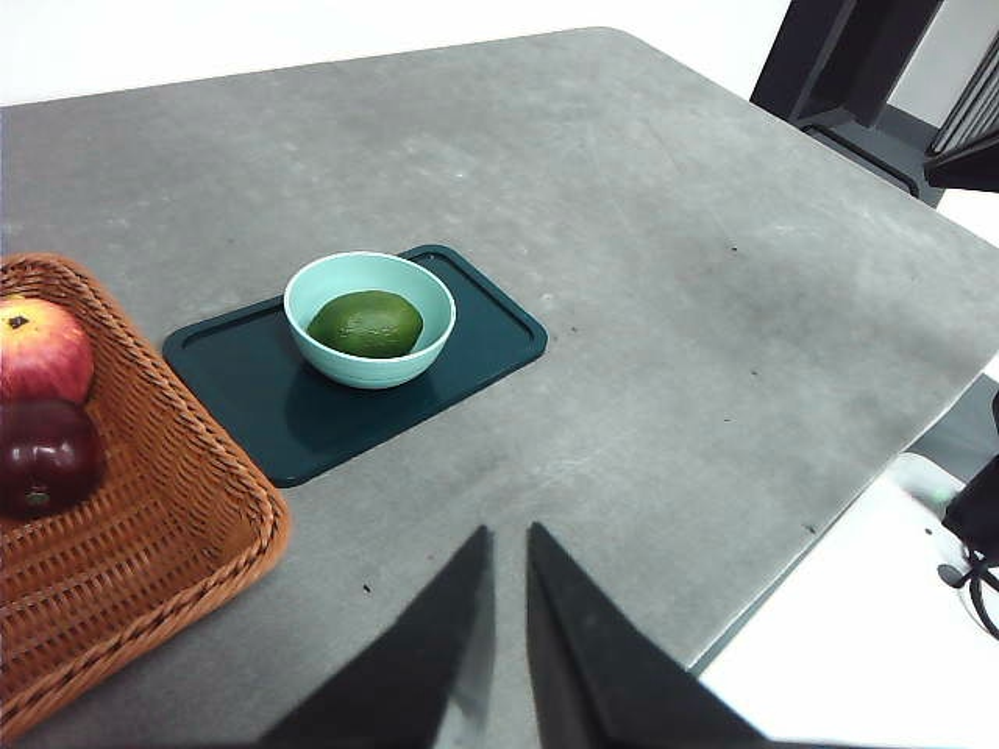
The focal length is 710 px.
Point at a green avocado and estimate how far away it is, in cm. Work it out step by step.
Position in the image: (362, 323)
Opposite edges: (319, 310), (419, 335)
Span in the image = √((419 − 319)² + (335 − 310)²) = 103 px
Physical span ≈ 7.4 cm
Distance = focal length × physical span ÷ span in the image = 710 × 7.4 ÷ 103 = 51.0 cm
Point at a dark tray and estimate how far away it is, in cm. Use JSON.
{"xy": [300, 422], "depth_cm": 49.3}
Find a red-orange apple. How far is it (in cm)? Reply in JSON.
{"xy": [47, 358], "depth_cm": 40.6}
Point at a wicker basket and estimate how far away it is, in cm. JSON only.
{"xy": [181, 526], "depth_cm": 41.5}
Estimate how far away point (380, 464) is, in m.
0.485
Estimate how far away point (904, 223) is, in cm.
90.1
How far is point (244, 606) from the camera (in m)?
0.399
